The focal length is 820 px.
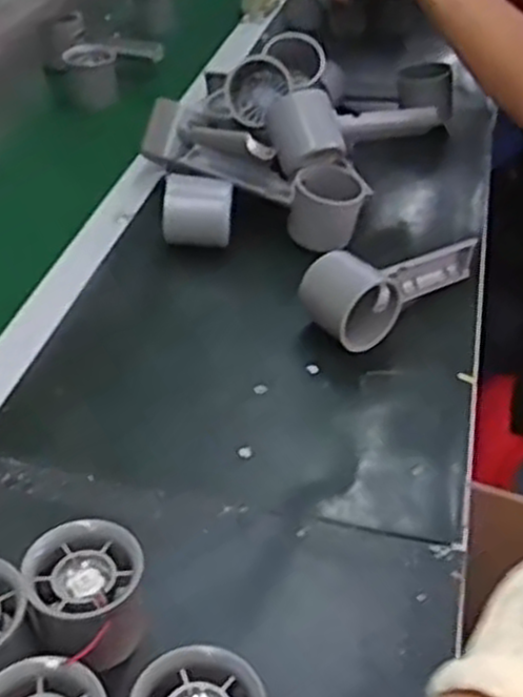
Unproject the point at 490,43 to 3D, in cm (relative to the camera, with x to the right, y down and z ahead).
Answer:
(19.6, -26.0, 71.5)

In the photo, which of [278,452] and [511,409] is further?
[511,409]

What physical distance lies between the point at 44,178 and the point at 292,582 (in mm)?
607

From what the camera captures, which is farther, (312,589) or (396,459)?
(396,459)

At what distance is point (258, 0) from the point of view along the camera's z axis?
3.635 ft

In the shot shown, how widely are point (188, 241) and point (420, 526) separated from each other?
1.024ft

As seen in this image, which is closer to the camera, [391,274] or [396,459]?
[396,459]

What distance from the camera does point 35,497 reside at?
48.5 centimetres

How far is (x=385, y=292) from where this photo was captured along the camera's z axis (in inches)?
23.48

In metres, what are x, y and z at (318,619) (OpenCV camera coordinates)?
(0.029, 0.140, 0.418)

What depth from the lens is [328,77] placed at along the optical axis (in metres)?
0.87

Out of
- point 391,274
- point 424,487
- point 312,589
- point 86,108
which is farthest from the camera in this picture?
point 86,108

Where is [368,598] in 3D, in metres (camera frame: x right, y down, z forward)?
(0.057, 0.133, 0.431)

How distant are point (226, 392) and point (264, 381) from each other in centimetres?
2.8

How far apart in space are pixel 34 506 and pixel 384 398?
23.9cm

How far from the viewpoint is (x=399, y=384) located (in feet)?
1.87

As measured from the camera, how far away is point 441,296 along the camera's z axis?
25.72 inches

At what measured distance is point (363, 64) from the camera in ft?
3.73

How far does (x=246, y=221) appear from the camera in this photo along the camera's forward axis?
0.71 m

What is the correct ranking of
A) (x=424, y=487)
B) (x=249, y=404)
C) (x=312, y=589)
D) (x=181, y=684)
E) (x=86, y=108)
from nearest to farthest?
(x=181, y=684)
(x=312, y=589)
(x=424, y=487)
(x=249, y=404)
(x=86, y=108)

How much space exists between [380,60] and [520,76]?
44.5cm

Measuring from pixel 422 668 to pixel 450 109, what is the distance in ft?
2.06

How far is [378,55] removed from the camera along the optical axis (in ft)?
3.65
